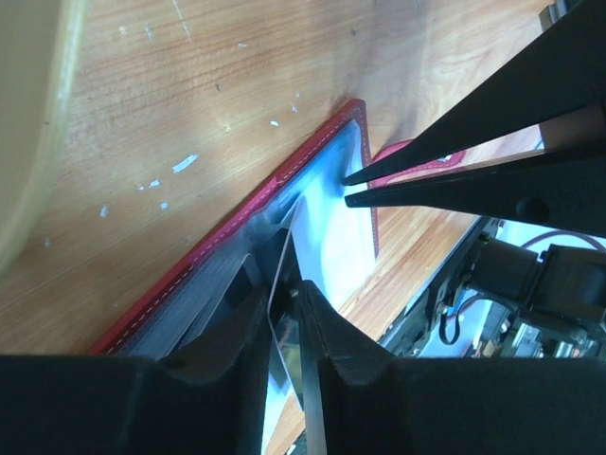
How much distance separates the camera from the surface at (242, 37)? Answer: 11.6 centimeters
What's the distance from my viewpoint to the surface at (222, 373)? Answer: 6.0 centimeters
camera to the surface at (576, 282) distance pls Answer: 38.2 centimeters
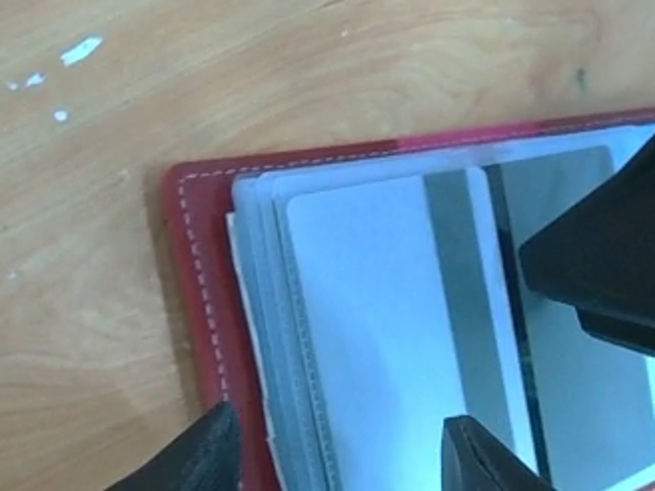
How much distance separates the camera from the surface at (20, 264)? Answer: 15.8 centimeters
What's the distance from my viewpoint to the surface at (96, 292)? Answer: 16.5 centimeters
camera to the surface at (396, 122) distance pls Answer: 20.2 centimeters
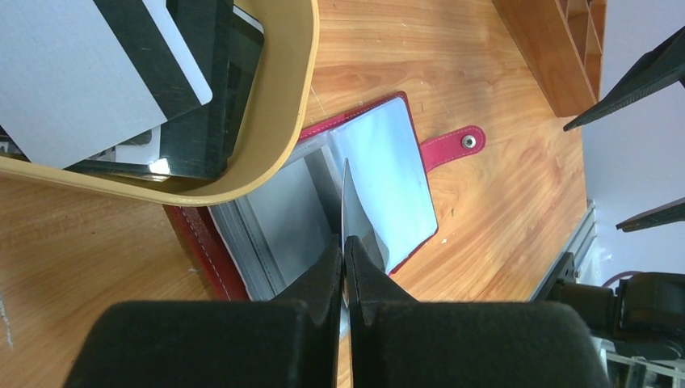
How much distance separates the camera from the surface at (668, 34)? Answer: 53.1 centimeters
What's the distance from my viewpoint to the surface at (476, 46)? Answer: 31.2 centimeters
camera to the surface at (274, 288) distance pls Answer: 14.4 centimeters
